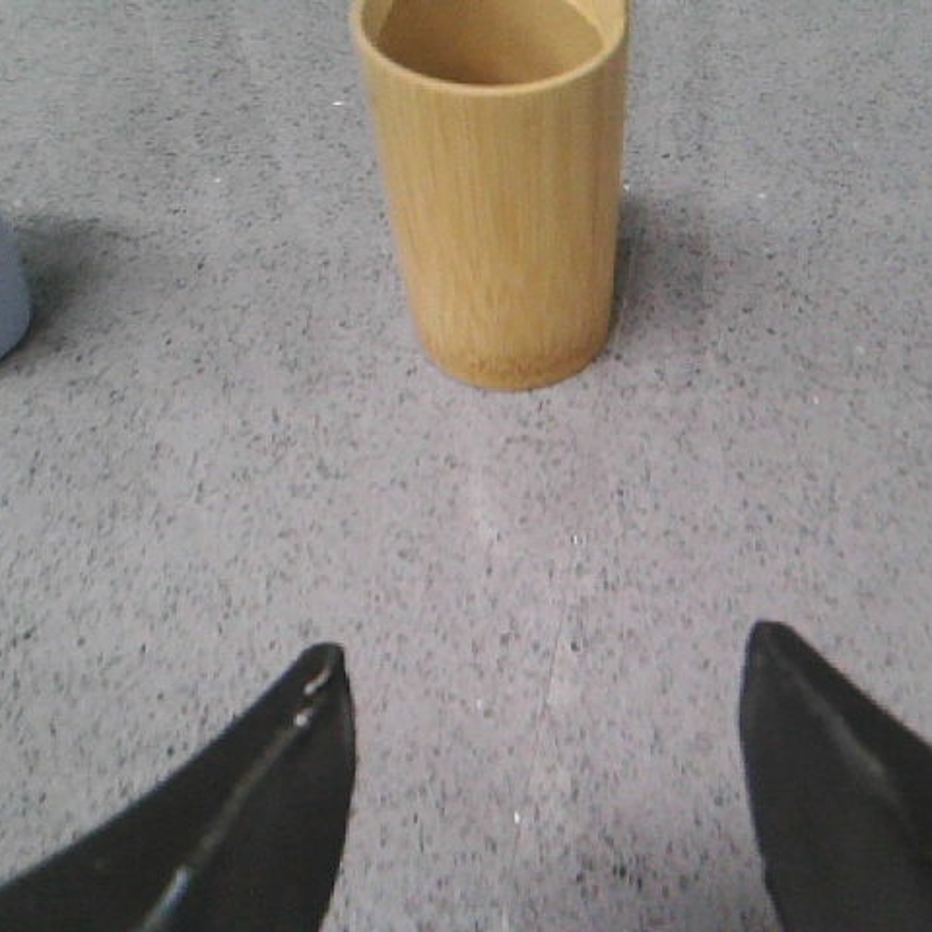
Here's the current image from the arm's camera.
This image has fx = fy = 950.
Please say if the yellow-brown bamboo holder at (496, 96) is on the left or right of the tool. Left.
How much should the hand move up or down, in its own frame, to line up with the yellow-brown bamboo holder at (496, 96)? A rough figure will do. Up 68 mm.
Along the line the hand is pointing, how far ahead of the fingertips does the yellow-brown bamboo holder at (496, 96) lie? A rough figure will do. Approximately 171 mm.
